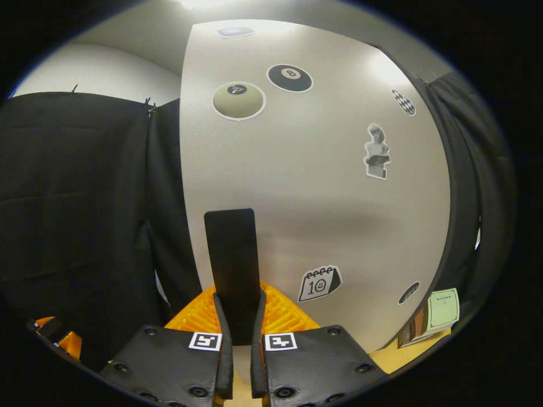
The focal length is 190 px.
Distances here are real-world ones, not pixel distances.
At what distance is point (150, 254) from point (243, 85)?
0.360 m

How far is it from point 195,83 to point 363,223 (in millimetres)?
235

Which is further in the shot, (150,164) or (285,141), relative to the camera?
(150,164)

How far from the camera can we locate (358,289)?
0.561 ft

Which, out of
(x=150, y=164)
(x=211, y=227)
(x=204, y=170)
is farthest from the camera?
(x=150, y=164)

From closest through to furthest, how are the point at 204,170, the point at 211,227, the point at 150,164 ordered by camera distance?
the point at 211,227
the point at 204,170
the point at 150,164

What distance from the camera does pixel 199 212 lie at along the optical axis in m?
0.136

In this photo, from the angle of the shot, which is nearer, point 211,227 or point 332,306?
point 211,227

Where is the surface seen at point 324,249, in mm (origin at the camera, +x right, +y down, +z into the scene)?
(49, 46, 153)

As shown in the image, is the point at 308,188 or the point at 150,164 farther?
the point at 150,164

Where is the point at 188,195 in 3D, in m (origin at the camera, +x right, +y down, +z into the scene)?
(-0.068, -0.008, 0.138)

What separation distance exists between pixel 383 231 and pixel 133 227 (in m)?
0.405

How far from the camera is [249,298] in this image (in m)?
0.110

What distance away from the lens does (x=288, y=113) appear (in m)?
0.144

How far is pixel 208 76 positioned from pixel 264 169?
134 mm

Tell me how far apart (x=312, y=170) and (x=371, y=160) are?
0.246ft

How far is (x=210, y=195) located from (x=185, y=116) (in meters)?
0.089

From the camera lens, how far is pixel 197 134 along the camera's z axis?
138mm

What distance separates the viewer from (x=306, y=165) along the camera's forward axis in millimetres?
147

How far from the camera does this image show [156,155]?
365 millimetres

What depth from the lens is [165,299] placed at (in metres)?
0.271

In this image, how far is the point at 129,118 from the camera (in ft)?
0.936

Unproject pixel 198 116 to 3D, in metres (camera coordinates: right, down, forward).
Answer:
(-0.063, -0.091, 0.137)
